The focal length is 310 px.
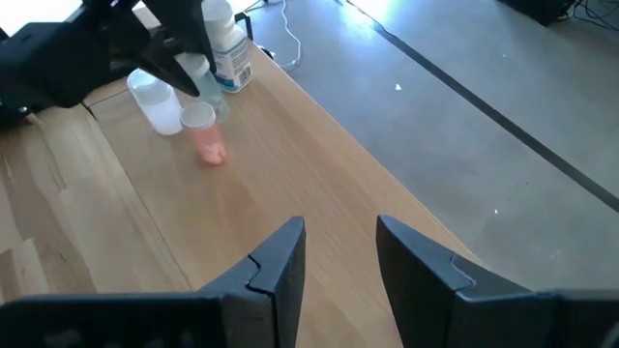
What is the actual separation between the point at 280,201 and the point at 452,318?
0.742ft

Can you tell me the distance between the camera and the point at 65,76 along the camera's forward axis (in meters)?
0.19

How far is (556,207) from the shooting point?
55.72 inches

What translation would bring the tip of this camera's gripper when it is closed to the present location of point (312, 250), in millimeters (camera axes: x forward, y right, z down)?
(148, -14, 44)

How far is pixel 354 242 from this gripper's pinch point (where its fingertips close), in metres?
0.16

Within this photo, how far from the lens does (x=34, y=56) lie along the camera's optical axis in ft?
0.57

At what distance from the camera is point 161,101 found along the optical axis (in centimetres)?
27.8

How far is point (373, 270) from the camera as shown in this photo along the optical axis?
9.85 inches

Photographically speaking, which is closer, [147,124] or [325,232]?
[325,232]

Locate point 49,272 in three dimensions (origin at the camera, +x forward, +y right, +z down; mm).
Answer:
(380, -328, 120)

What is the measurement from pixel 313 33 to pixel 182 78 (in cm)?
193.6

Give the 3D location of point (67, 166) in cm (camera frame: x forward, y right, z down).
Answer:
(45.7, -36.9, -1.2)

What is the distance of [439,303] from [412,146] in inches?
61.85

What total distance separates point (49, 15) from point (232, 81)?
57.1cm

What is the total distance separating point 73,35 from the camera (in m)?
0.18

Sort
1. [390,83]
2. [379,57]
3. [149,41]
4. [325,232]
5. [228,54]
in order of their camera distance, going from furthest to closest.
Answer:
[379,57] > [390,83] > [228,54] > [325,232] > [149,41]

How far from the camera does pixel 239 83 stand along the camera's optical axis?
336mm

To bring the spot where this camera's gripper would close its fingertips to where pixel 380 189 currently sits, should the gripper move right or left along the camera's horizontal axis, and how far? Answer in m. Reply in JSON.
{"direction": "right", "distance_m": 0.048}

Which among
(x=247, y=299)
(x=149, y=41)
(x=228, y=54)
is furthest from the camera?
(x=228, y=54)

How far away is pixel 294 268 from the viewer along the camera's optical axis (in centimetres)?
7.6

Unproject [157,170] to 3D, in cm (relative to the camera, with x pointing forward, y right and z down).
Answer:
(29.0, -14.9, -0.4)

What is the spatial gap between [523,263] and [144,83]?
148.2cm

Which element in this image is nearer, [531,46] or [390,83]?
[390,83]

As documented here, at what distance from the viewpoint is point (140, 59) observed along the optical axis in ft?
0.69

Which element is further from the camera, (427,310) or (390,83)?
(390,83)

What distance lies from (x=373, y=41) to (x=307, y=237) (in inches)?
77.98

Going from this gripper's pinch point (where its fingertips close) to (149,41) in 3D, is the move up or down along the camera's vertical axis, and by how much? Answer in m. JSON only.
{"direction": "up", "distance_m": 0.111}
